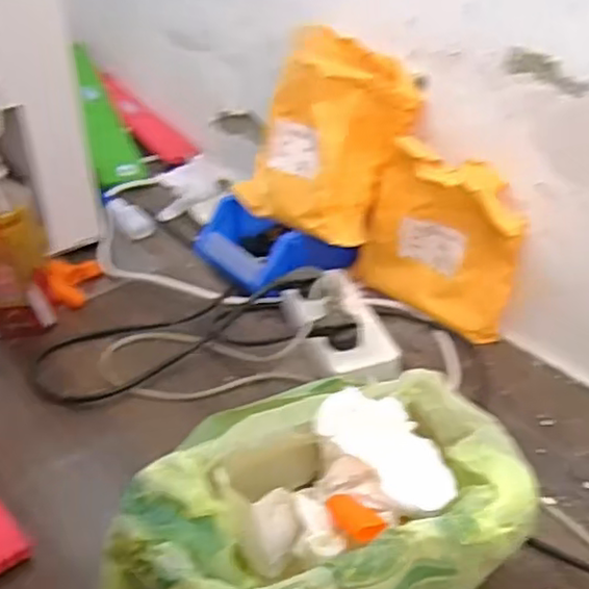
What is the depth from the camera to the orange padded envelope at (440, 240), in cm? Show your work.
Opposite edges: (486, 164), (427, 316)
True size across the line of sight ≈ 16.5 cm
Apparent size = sqrt((486 - 427)^2 + (316 - 164)^2) = 163 px
Focal length ≈ 710 px
Distance = focal length * true size / apparent size = 710 * 16.5 / 163 = 71.9 cm
